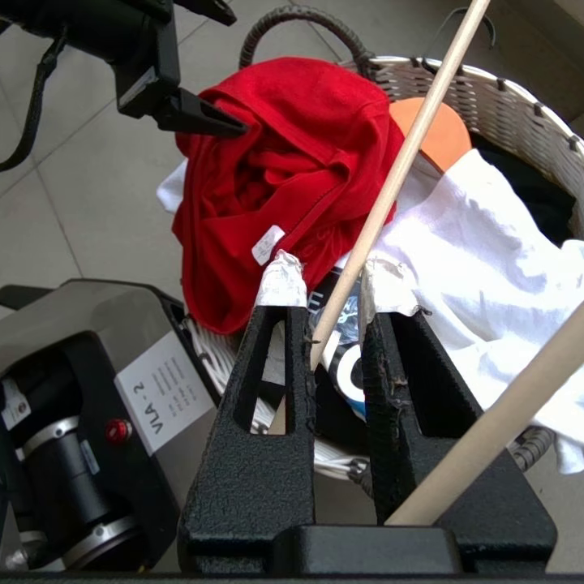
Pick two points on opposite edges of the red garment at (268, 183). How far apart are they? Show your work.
Actual size: about 23.4 cm
Endpoints: (201, 323), (326, 63)
Apparent size = sqrt((326 - 201)^2 + (323 - 63)^2) = 288 px
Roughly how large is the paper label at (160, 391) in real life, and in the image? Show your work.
Actual size: about 9.7 cm
Endpoints: (141, 355), (182, 430)
Apparent size = sqrt((182 - 141)^2 + (430 - 355)^2) = 85 px
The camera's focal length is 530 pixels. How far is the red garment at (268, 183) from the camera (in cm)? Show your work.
Distance = focal length * actual size / apparent size = 530 * 23.4 / 288 = 43.1 cm
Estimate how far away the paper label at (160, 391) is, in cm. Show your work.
Distance = focal length * actual size / apparent size = 530 * 9.7 / 85 = 60.5 cm
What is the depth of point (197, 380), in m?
0.557
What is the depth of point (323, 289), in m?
0.416
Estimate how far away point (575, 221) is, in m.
0.433
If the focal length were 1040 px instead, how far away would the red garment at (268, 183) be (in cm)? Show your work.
Distance = focal length * actual size / apparent size = 1040 * 23.4 / 288 = 84.5 cm
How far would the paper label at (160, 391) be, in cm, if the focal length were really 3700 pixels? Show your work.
Distance = focal length * actual size / apparent size = 3700 * 9.7 / 85 = 422.2 cm
